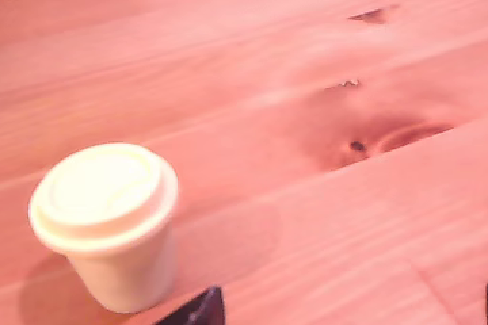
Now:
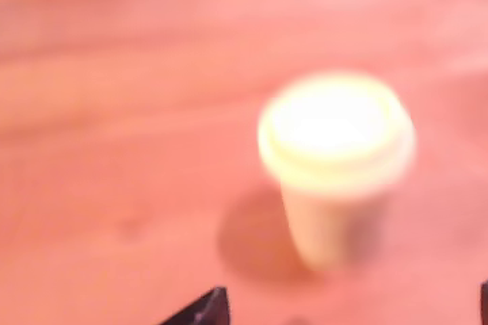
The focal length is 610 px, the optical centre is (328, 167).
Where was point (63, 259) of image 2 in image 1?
out of view
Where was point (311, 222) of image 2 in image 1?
[96, 278]
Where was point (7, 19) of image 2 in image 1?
out of view
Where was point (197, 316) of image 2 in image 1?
on the gripper
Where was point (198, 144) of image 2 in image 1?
out of view
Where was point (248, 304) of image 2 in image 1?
out of view
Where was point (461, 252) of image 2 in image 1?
[248, 277]
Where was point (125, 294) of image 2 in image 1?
out of view
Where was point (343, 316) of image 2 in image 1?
out of view
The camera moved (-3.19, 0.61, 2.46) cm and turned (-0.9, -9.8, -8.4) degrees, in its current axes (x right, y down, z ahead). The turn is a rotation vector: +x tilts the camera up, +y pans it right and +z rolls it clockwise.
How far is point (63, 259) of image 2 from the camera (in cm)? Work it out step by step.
In image 1: out of view, so can't triangulate
Depth by eye ≈ 16.3 cm
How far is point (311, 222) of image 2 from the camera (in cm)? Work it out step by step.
In image 1: (96, 278)
Lens distortion: small
With the camera's turn undone = (96, 278) rotated by (0.9, 9.8, 8.4) degrees = (197, 237)
Disparity in x = 197 - 311 = -114 px
Pixels from centre = 197 - 328 = -131 px
Depth = (focal length * move right - pixels from centre * move ahead) / disparity = (610 * (-3.19) - (-131) * 2.46) / (-114) = (-1945.9 - (-322.26)) / (-114) = -1623.64 / (-114) = 14.2 cm
